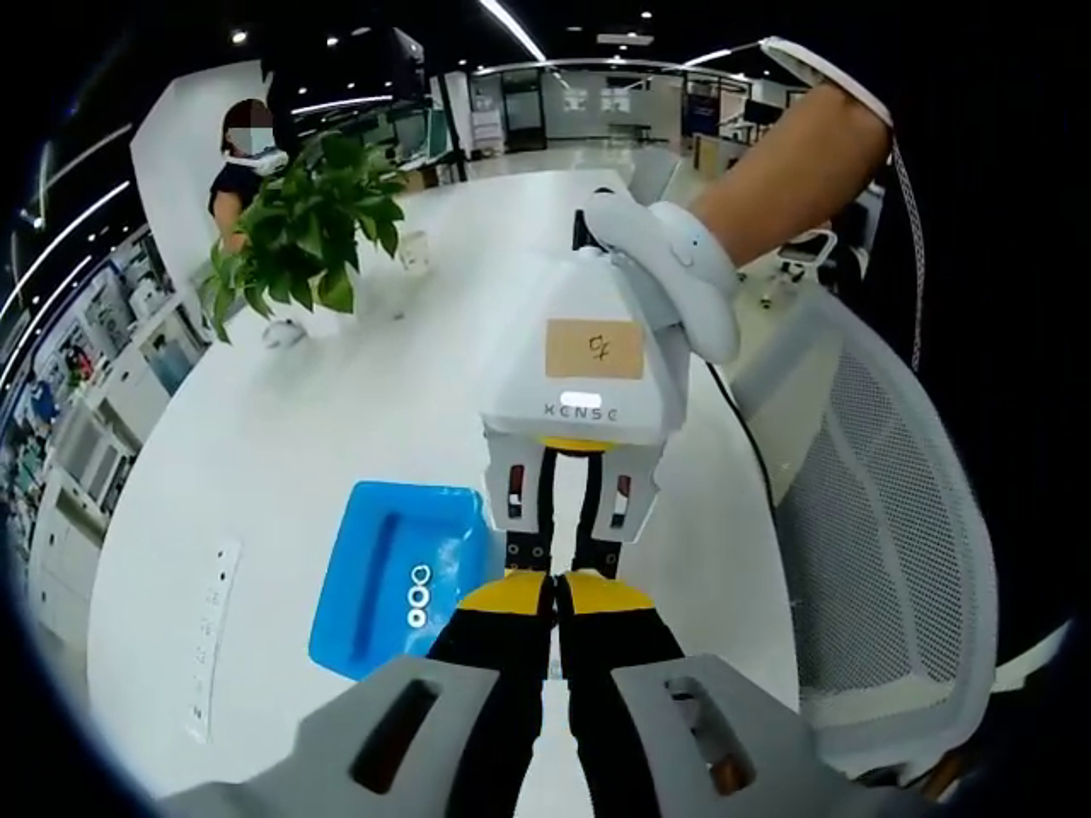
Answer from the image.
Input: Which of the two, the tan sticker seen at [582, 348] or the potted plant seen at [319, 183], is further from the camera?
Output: the potted plant
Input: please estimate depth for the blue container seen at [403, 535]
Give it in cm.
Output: 30 cm
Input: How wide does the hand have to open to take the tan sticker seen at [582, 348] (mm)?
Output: 15 mm
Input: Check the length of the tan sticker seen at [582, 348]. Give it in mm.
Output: 25 mm
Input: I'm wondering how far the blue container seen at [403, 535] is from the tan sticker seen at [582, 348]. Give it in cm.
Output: 28 cm
